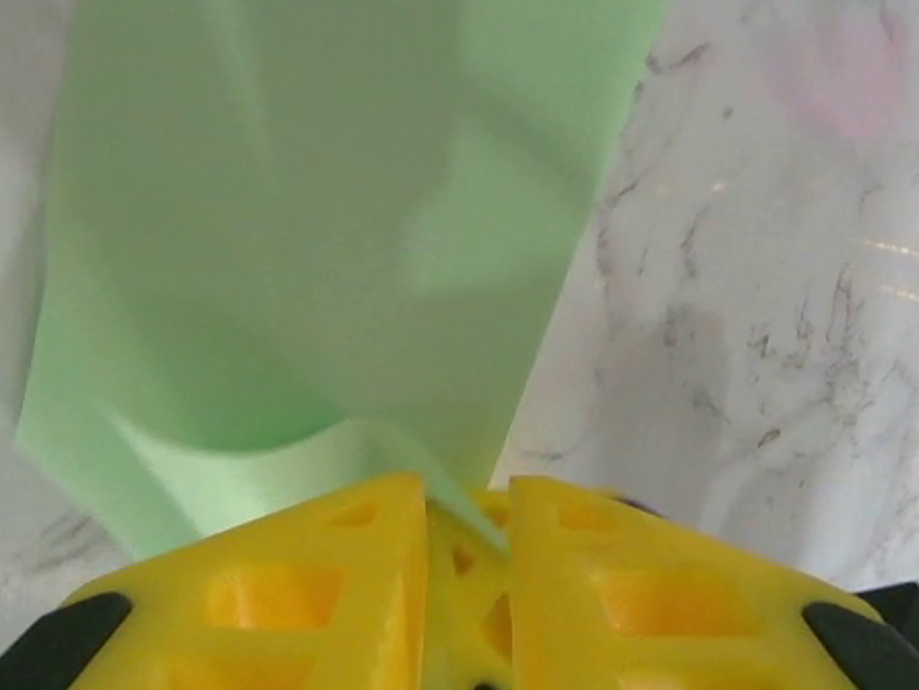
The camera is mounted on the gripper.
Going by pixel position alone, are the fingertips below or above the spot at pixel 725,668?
above
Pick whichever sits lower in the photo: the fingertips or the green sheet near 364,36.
the fingertips
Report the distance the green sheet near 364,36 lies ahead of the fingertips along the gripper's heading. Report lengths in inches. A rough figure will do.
2 in
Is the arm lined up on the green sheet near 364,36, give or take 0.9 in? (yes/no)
no
